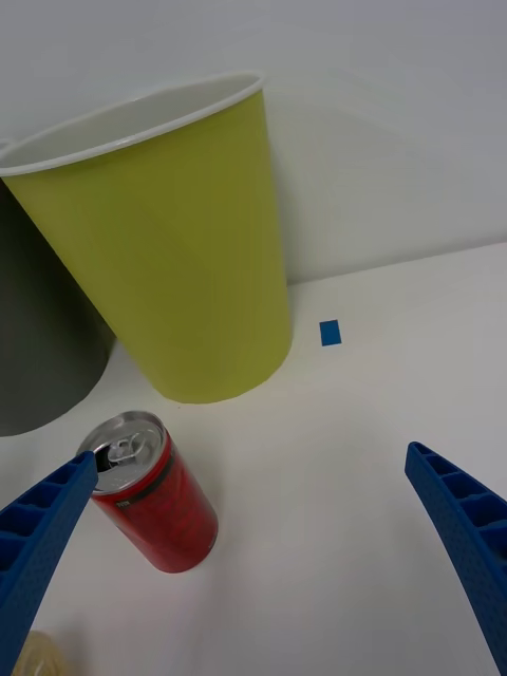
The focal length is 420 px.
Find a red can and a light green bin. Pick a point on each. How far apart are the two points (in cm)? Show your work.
Red can: pixel (150, 505), depth ≈ 21.6 cm
Light green bin: pixel (168, 244), depth ≈ 26.8 cm
Difference across the image ≈ 14.8 cm
Depth difference = 26.8 - 21.6 = 5.2 cm
Straight-line distance = √(difference across the image² + depth difference²) = √(14.8² + 5.2²) = 15.7 cm
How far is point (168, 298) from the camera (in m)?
0.297
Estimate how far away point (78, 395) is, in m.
0.420
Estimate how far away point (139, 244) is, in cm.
26.5
